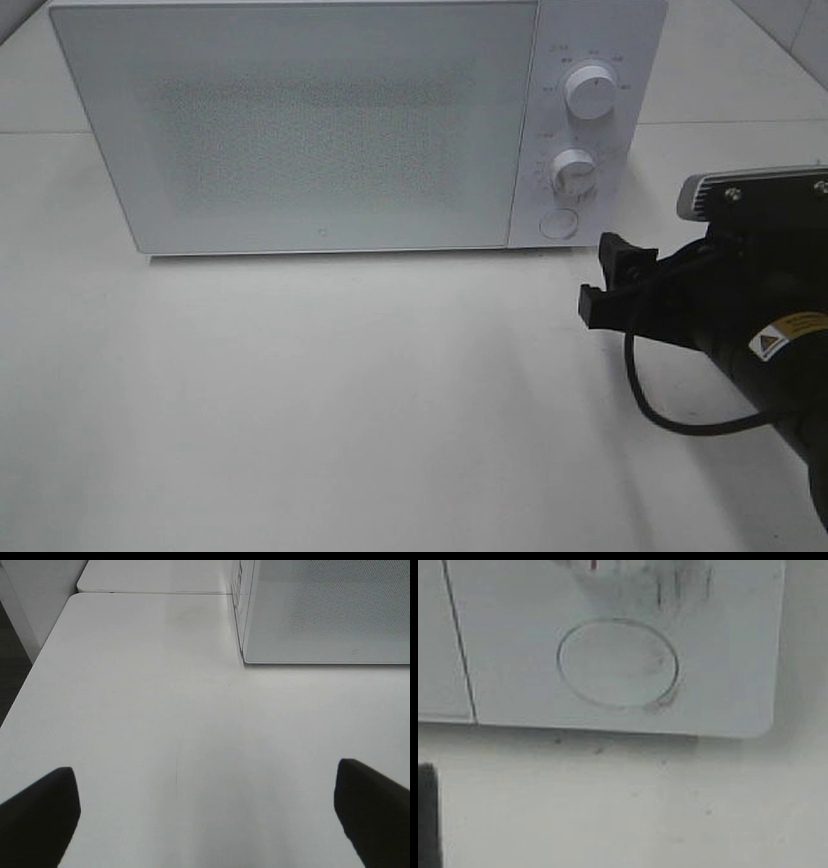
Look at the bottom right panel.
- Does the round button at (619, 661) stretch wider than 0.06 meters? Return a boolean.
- False
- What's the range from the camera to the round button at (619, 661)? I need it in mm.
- 266 millimeters.
